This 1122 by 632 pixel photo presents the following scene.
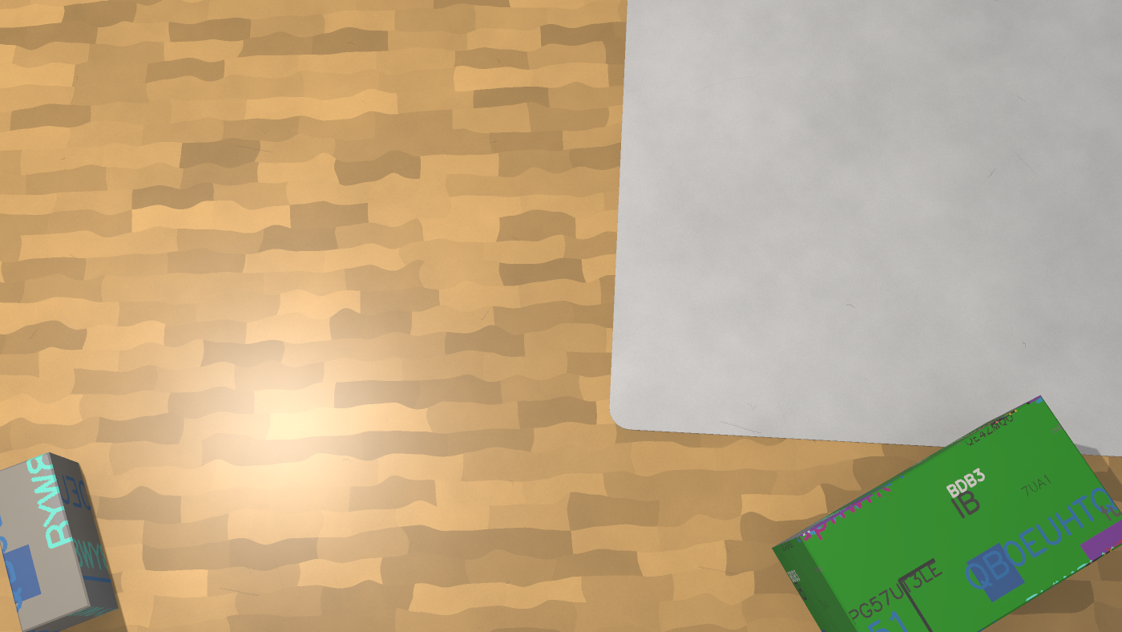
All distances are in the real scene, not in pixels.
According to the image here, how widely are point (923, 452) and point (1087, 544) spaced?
0.311ft

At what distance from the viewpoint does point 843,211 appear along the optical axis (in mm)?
587

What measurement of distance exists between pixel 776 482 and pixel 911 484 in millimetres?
82

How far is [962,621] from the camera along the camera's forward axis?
46.6 centimetres

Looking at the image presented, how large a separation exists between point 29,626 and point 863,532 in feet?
1.203

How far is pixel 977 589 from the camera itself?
46.9 centimetres

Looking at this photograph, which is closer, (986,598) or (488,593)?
(986,598)

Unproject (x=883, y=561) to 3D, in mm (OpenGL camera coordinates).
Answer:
(136, -103, -473)

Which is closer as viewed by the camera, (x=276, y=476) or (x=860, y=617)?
(x=860, y=617)

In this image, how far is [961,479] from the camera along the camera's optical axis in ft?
1.582

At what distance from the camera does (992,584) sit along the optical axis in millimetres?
470

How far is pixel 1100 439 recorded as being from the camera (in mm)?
554

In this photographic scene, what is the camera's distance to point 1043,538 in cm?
47.5

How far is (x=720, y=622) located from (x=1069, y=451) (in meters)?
0.174

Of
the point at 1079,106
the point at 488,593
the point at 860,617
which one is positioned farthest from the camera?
the point at 1079,106

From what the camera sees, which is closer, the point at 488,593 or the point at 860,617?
the point at 860,617

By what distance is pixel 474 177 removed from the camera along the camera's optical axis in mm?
593

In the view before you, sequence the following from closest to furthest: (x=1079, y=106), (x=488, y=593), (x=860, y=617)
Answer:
(x=860, y=617), (x=488, y=593), (x=1079, y=106)

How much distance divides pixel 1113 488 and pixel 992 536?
11.4 cm

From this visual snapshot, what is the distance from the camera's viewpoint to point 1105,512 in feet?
1.569

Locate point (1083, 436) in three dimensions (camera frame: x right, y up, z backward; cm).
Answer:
(25.8, -6.0, -55.5)

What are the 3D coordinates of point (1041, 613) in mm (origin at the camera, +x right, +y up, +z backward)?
(227, -141, -532)

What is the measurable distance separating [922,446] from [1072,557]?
0.097 meters
